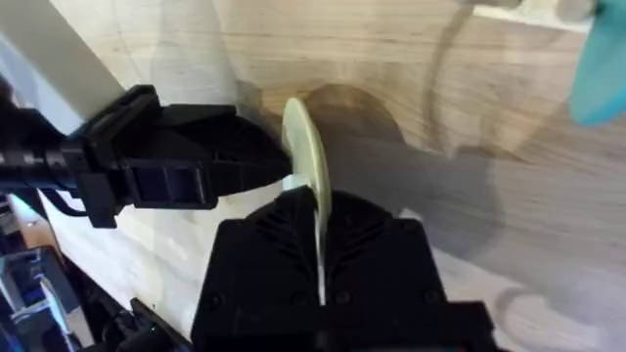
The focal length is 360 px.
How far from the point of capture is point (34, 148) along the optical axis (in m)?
0.23

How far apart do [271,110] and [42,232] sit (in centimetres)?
154.8

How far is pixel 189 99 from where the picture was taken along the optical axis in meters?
0.33

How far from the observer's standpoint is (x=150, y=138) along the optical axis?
0.23 meters

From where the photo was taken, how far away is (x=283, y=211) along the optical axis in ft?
0.52

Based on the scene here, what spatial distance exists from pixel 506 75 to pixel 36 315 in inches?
89.92

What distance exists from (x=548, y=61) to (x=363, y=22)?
93 millimetres

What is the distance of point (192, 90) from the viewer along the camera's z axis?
1.061 feet

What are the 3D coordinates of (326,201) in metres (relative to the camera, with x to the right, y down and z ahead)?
(0.004, 0.015, 0.168)

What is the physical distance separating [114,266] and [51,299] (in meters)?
1.42

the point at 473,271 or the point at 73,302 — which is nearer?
the point at 473,271

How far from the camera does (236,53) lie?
27.1 centimetres

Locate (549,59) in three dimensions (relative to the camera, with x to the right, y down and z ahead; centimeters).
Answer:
(9.8, -4.7, 15.1)

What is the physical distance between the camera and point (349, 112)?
22.4 centimetres

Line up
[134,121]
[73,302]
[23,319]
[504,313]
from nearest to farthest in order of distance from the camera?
[504,313]
[134,121]
[73,302]
[23,319]

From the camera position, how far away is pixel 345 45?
210mm

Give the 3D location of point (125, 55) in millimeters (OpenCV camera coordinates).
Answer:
(-203, -123, 379)

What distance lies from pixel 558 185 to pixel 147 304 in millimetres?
666

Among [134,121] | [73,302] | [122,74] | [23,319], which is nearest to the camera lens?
[134,121]

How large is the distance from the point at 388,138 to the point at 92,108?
184 millimetres

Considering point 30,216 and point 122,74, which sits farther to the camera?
point 30,216

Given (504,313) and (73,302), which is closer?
(504,313)

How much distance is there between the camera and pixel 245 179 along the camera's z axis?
0.778 ft
